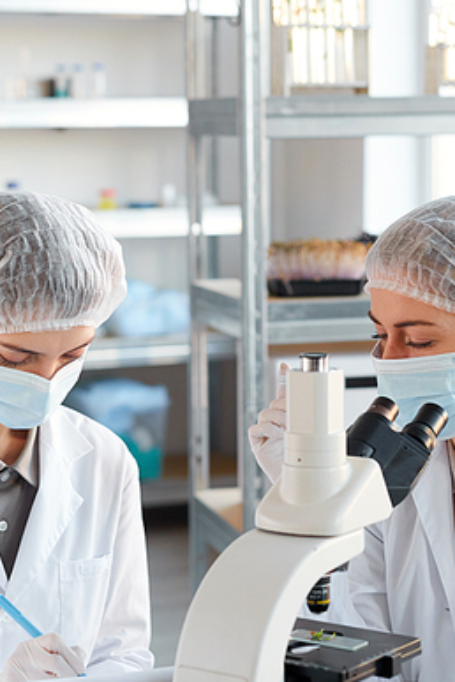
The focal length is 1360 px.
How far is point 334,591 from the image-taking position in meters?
1.67

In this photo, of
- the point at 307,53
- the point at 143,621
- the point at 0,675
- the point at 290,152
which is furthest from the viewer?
the point at 290,152

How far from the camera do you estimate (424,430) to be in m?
1.27

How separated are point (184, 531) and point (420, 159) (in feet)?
5.34

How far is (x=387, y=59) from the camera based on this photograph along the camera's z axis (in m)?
4.59

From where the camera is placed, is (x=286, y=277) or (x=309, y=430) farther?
(x=286, y=277)

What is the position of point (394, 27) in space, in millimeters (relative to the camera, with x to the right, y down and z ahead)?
(564, -1062, 4577)

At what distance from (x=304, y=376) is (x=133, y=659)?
0.71 m

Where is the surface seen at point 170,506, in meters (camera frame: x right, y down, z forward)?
(-0.22, 0.65, 5.32)

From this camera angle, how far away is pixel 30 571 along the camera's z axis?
167cm

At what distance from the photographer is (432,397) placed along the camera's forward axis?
1559mm

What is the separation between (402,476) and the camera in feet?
4.04

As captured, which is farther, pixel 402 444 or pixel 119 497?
pixel 119 497

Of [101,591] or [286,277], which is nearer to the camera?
[101,591]

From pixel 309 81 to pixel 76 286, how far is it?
154 centimetres

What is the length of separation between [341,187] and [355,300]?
172 cm

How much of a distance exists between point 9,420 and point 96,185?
3.36 m

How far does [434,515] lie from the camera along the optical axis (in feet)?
5.34

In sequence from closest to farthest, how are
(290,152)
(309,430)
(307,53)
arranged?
(309,430) < (307,53) < (290,152)

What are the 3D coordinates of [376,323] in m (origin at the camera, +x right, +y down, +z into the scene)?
(0.18, -0.02, 1.61)

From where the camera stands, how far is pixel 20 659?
139cm

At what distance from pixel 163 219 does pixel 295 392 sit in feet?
11.6

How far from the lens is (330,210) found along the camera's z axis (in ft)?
15.7
